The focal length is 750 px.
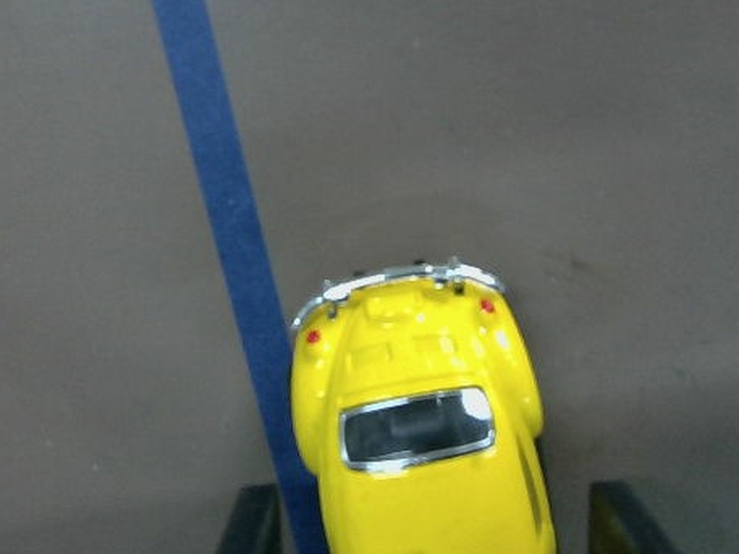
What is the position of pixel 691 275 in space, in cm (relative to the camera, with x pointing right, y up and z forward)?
(6.5, 0.0, 15.2)

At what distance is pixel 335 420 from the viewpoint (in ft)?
0.432

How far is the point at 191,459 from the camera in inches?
6.60

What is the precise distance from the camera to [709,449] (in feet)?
0.528

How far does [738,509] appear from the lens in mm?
164

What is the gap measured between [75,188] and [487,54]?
87 millimetres

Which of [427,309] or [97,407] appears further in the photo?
[97,407]

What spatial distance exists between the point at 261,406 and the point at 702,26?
117 mm

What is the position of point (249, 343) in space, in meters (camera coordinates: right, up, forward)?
(-0.025, -0.014, 0.160)

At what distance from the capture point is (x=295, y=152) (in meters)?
0.150

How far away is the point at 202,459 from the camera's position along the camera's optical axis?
167 mm

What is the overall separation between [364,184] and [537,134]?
0.036 metres

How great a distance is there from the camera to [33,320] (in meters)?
0.161

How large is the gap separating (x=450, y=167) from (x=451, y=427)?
0.052 metres

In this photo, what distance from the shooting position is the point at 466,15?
14.2 cm

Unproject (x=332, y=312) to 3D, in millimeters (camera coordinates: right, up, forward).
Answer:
(-7, -7, 145)

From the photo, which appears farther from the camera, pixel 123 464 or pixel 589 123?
pixel 123 464

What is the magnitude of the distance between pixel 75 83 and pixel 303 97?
1.79 inches

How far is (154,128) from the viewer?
15.0 centimetres

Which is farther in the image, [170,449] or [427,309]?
[170,449]

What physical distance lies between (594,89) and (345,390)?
0.245ft
